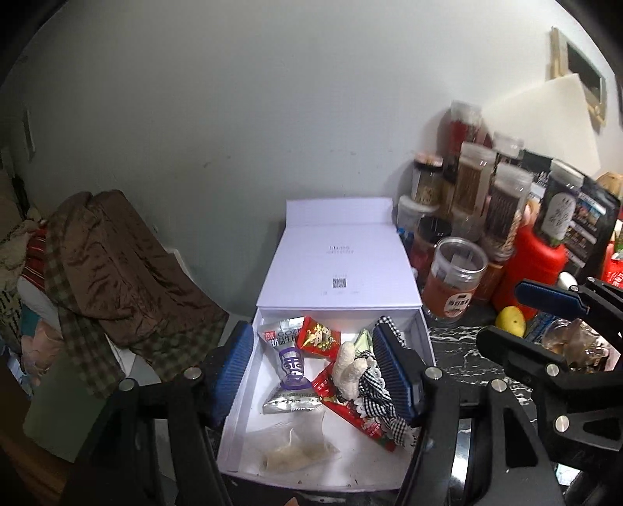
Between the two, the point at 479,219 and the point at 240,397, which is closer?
the point at 240,397

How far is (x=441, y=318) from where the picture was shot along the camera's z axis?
1.072 feet

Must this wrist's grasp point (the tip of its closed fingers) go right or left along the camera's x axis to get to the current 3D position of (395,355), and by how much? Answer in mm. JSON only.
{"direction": "right", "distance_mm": 35}

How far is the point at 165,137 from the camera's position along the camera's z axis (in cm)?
47.1

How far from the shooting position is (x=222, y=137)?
0.456 meters

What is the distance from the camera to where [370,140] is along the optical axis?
40.5cm

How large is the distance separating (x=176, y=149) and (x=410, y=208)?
1.859 feet

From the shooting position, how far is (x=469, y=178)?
11.13 inches

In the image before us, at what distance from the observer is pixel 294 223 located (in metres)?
0.493

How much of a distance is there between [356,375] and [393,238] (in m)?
0.273

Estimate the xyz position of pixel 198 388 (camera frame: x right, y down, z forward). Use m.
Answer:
(-0.039, 0.043, 0.068)

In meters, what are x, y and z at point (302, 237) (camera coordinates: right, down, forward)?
(-0.015, -0.049, 0.451)

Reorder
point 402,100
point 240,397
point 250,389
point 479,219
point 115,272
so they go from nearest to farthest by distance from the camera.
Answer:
point 240,397 < point 250,389 < point 479,219 < point 402,100 < point 115,272

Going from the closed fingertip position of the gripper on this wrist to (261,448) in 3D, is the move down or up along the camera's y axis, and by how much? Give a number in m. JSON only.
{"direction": "down", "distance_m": 0.160}

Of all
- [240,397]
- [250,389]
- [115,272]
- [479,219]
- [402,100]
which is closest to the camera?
[240,397]

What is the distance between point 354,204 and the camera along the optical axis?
0.474 metres

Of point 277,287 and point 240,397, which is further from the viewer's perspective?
point 277,287

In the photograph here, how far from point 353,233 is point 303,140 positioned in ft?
0.700

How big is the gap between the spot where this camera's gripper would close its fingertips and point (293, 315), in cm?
19.5

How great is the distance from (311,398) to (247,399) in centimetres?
8.0

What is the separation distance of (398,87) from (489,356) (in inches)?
17.23

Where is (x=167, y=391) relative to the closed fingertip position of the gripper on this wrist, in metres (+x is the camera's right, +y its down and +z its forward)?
(-0.048, 0.009, -0.069)

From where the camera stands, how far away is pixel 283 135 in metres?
0.434

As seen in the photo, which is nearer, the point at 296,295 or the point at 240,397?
the point at 240,397

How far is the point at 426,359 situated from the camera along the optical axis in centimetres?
24.7

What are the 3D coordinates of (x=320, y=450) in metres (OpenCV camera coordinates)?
(0.011, 0.201, 0.198)

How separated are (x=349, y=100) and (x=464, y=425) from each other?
1.784 feet
